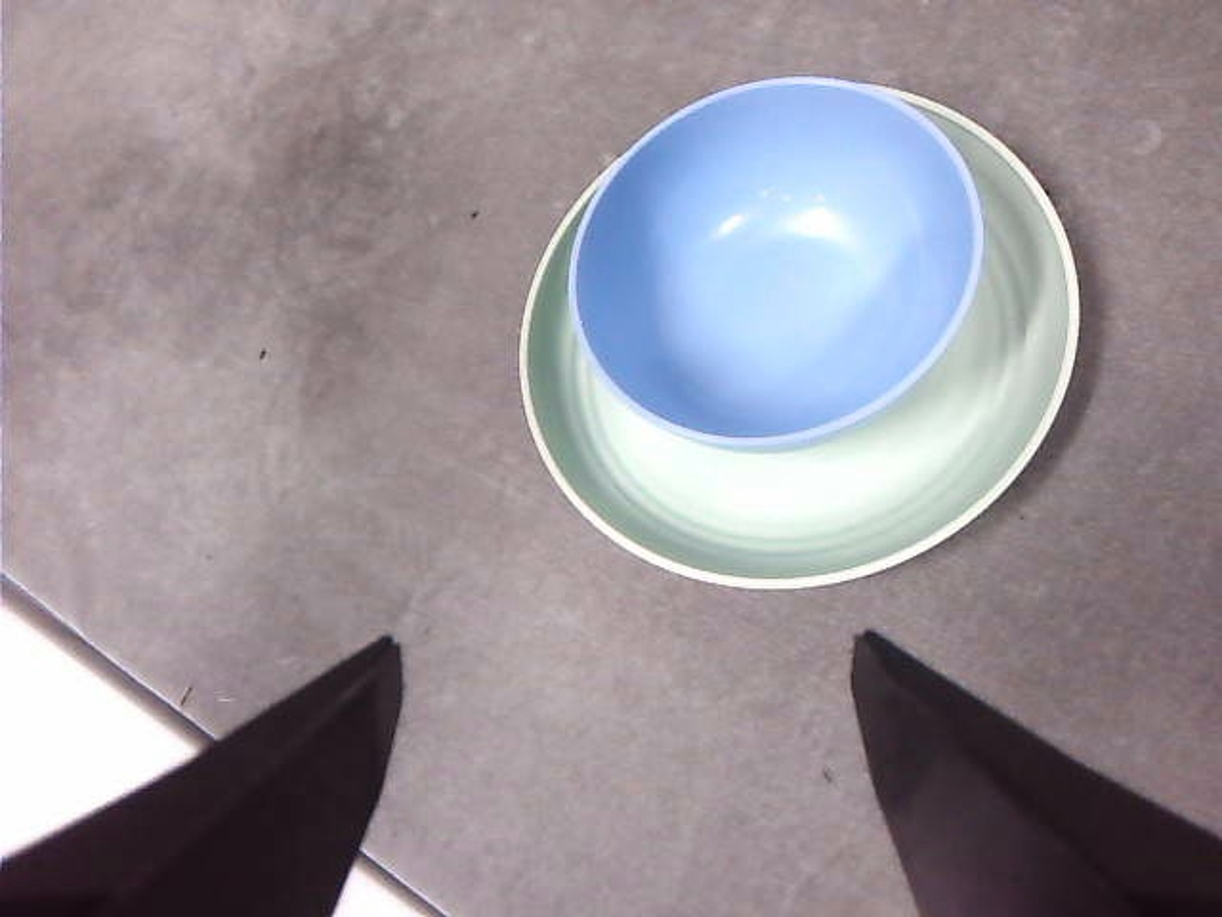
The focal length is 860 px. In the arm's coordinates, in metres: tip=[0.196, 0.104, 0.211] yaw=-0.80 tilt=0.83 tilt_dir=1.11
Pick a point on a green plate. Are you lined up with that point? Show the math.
Green plate: pixel (833, 511)
Where the gripper would land if it went straight down: (818, 752)
Error right in the picture ≈ 0.013 m
Error up in the picture ≈ 0.081 m
Picture right, in the arm's axes = (cos(yaw), sin(yaw)) = (cos(-0.80), sin(-0.80)) = (0.697, -0.717)
Picture up, in the arm's axes = (-sin(yaw), cos(yaw)) = (0.717, 0.697)
Move = error right × picture right + error up × picture up = 0.013 × (0.697, -0.717) + 0.081 × (0.717, 0.697) = (0.067, 0.047) m
New position = tip + move = (0.196, 0.104) + (0.067, 0.047) = (0.263, 0.151) m
Length of the move = √(0.067² + 0.047²) = 0.082 m
Lined up (within 0.02 m)? 0.082 ≥ 0.02, so no
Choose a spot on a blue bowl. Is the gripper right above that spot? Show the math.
Blue bowl: pixel (774, 268)
Where the gripper would land if it went straight down: (818, 752)
Error right in the picture ≈ -0.002 m
Error up in the picture ≈ 0.186 m
Picture right, in the arm's axes = (cos(yaw), sin(yaw)) = (cos(-0.80), sin(-0.80)) = (0.697, -0.717)
Picture up, in the arm's axes = (-sin(yaw), cos(yaw)) = (0.717, 0.697)
Move = error right × picture right + error up × picture up = -0.002 × (0.697, -0.717) + 0.186 × (0.717, 0.697) = (0.132, 0.131) m
New position = tip + move = (0.196, 0.104) + (0.132, 0.131) = (0.328, 0.235) m
Length of the move = √(0.132² + 0.131²) = 0.186 m
Lined up (within 0.02 m)? 0.186 ≥ 0.02, so no
